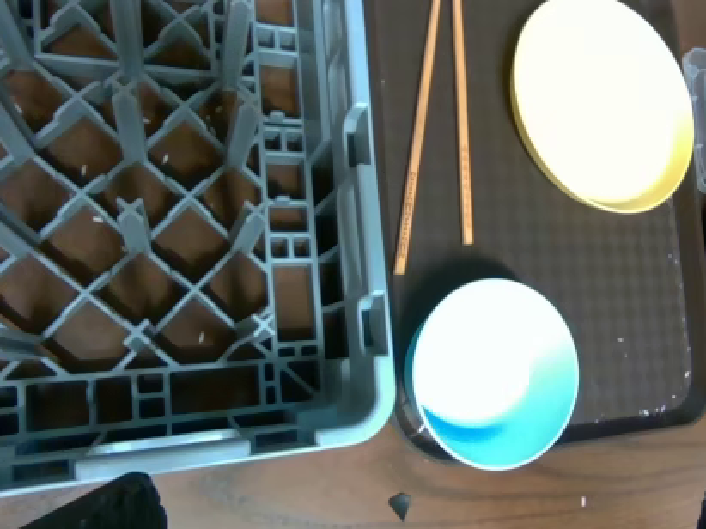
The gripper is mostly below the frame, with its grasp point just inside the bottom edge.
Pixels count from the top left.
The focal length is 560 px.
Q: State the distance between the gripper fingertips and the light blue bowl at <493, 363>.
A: It measures 30.7 cm.
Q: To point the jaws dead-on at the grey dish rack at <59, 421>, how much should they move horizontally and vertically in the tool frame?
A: The in-plane displacement from the gripper axis to the grey dish rack at <59, 421> amounts to 18.8 cm left and 10.6 cm down.
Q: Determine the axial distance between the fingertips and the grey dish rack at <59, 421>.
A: Still 16.1 cm.
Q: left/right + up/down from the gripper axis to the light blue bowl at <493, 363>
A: It's 5.0 cm right and 13.7 cm down in the gripper's frame.
